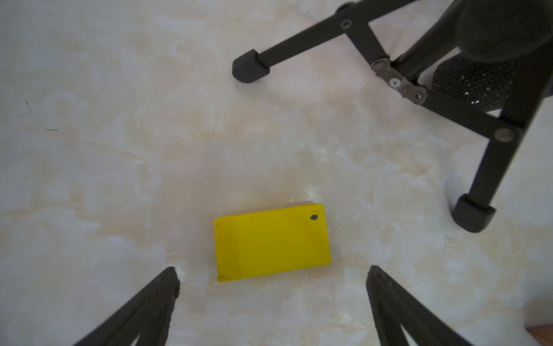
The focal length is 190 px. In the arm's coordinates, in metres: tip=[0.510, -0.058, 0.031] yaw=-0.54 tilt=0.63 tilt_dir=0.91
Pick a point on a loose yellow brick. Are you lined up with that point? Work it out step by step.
Loose yellow brick: pixel (272, 242)
Spot straight below the gripper: (273, 274)
Gap right in the picture ≈ -0.001 m
Gap up in the picture ≈ 0.015 m
Picture right, in the arm's axes = (cos(yaw), sin(yaw)) = (cos(-0.54), sin(-0.54)) = (0.858, -0.514)
Picture up, in the arm's axes = (-sin(yaw), cos(yaw)) = (0.514, 0.858)
Move = gap right * picture right + gap up * picture up = -0.001 * (0.858, -0.514) + 0.015 * (0.514, 0.858) = (0.007, 0.013) m
Target = tip + move = (0.510, -0.058) + (0.007, 0.013) = (0.517, -0.045) m
Distance to move = sqrt(0.007^2 + 0.013^2) = 0.015 m
Lined up (within 0.02 m)? 0.015 < 0.02, so yes
